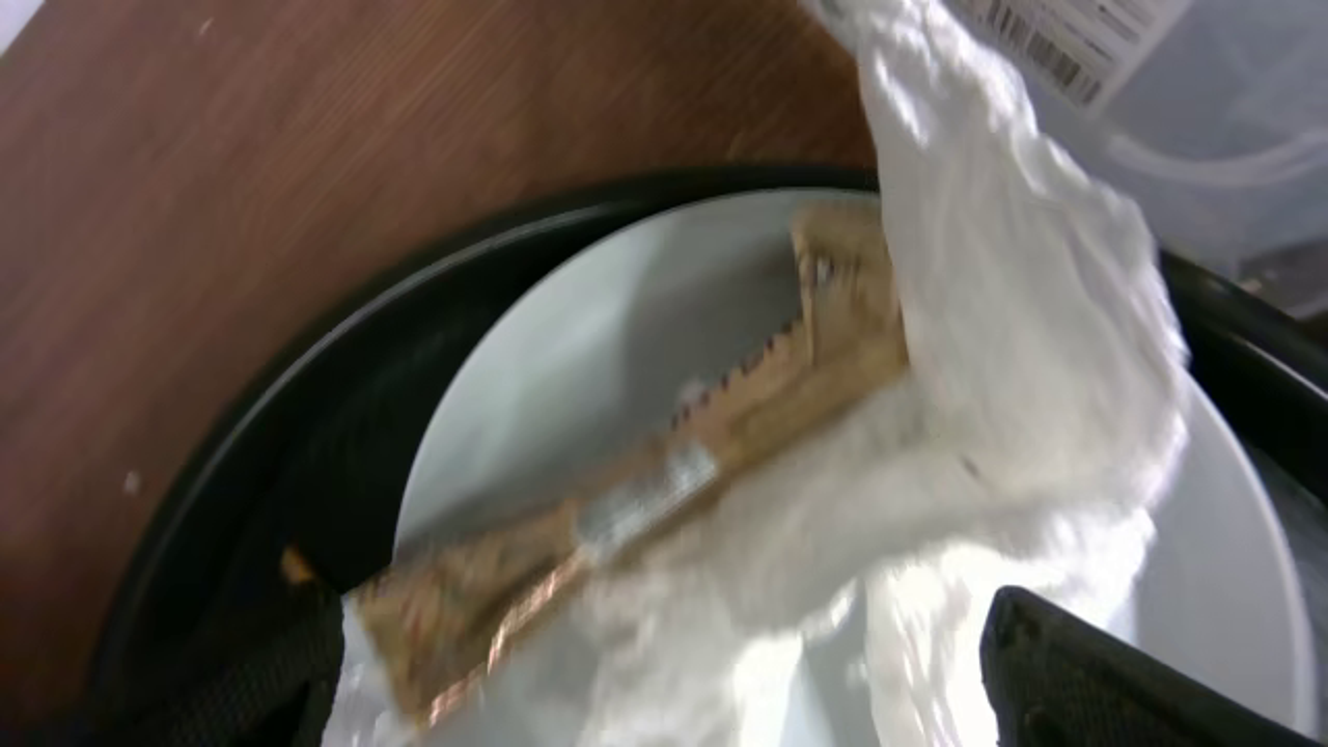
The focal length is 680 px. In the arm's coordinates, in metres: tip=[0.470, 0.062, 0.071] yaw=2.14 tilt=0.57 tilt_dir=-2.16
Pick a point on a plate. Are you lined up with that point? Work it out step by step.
Plate: pixel (667, 301)
Where the gripper would land: (734, 539)
Gap right in the picture ~ -0.016 m
Gap up in the picture ~ 0.059 m
Picture right, in the arm's axes = (cos(yaw), sin(yaw)) = (cos(2.14), sin(2.14)) = (-0.539, 0.842)
Picture up, in the arm's axes = (-sin(yaw), cos(yaw)) = (-0.842, -0.539)
Move = gap right * picture right + gap up * picture up = -0.016 * (-0.539, 0.842) + 0.059 * (-0.842, -0.539) = (-0.041, -0.045) m
Goal = tip + move = (0.470, 0.062) + (-0.041, -0.045) = (0.429, 0.017) m
Length of the move = sqrt((-0.041)**2 + (-0.045)**2) = 0.061 m
Lined up (within 0.02 m)? 0.061 >= 0.02, so no
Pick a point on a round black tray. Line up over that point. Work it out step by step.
Round black tray: pixel (293, 478)
Where the gripper would land: (734, 539)
Gap right in the picture ~ -0.128 m
Gap up in the picture ~ 0.012 m
Picture right, in the arm's axes = (cos(yaw), sin(yaw)) = (cos(2.14), sin(2.14)) = (-0.539, 0.842)
Picture up, in the arm's axes = (-sin(yaw), cos(yaw)) = (-0.842, -0.539)
Move = gap right * picture right + gap up * picture up = -0.128 * (-0.539, 0.842) + 0.012 * (-0.842, -0.539) = (0.059, -0.114) m
Goal = tip + move = (0.470, 0.062) + (0.059, -0.114) = (0.529, -0.052) m
Length of the move = sqrt(0.059**2 + (-0.114)**2) = 0.128 m
Lined up to begin with (within 0.02 m)? 0.128 >= 0.02, so no
